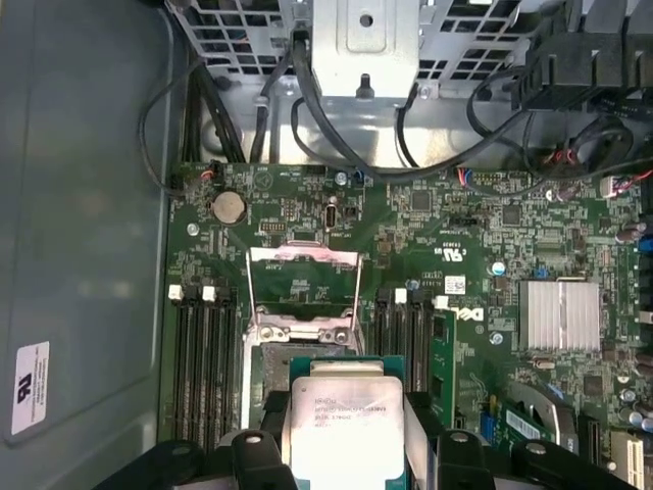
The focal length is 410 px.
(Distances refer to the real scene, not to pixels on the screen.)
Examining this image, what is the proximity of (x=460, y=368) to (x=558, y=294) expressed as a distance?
2.93 inches

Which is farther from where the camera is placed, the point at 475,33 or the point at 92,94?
the point at 475,33

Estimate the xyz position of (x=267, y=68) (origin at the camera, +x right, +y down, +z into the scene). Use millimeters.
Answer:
(-37, -118, 264)

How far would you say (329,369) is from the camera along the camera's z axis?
0.520ft

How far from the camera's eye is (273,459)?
0.096 m

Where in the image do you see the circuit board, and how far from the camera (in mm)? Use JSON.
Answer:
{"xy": [408, 235], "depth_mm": 259}

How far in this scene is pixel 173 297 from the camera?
24.0 centimetres

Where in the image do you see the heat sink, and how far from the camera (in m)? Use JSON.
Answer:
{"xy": [560, 315], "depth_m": 0.245}

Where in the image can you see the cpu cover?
[307,254]

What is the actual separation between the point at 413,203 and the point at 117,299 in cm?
18.0

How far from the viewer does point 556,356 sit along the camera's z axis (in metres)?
0.252

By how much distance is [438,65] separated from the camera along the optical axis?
0.254 metres

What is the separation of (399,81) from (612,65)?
0.334 feet

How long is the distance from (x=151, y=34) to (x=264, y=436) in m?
0.233

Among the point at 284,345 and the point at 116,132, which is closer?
the point at 116,132

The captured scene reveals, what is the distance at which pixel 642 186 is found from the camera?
257mm

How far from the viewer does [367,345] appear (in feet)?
0.834

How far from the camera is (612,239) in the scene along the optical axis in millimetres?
256

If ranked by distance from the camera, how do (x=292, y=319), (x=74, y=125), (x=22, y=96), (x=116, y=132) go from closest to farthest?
(x=22, y=96), (x=74, y=125), (x=116, y=132), (x=292, y=319)

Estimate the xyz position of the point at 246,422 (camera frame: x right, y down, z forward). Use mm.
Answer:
(-48, 107, 250)
